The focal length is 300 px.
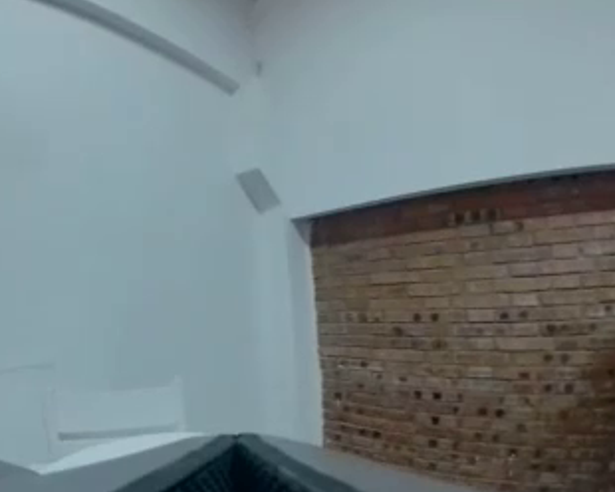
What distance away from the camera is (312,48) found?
1.500 metres

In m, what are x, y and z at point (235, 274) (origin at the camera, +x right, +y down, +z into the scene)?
(-0.328, 0.130, 1.333)

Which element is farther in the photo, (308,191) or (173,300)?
(308,191)

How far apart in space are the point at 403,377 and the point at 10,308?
5.060 feet

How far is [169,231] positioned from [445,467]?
1.617 metres

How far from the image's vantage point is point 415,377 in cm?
130.7

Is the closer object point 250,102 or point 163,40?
point 163,40

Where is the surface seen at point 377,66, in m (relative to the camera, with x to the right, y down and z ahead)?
(0.347, -0.827, 1.330)

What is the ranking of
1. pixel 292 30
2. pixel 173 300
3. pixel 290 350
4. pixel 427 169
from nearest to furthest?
pixel 173 300
pixel 427 169
pixel 290 350
pixel 292 30

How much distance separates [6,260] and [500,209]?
68.13 inches

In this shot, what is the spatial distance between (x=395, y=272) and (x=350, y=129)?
68.6 centimetres

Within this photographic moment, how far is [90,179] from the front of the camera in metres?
0.795

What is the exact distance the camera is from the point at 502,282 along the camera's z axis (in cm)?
117.7

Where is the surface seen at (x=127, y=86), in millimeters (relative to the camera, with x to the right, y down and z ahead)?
(-656, -645, 966)

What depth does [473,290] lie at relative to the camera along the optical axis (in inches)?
48.60

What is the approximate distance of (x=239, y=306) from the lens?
132.2 centimetres

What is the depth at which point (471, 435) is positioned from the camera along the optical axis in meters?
1.145

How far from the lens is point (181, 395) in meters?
0.658

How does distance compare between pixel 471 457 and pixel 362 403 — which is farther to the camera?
pixel 362 403

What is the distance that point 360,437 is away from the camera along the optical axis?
1394 millimetres

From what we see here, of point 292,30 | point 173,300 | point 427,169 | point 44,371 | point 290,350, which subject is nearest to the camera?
point 44,371

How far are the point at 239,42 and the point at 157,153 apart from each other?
97.8 cm

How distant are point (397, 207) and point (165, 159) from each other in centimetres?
104.6
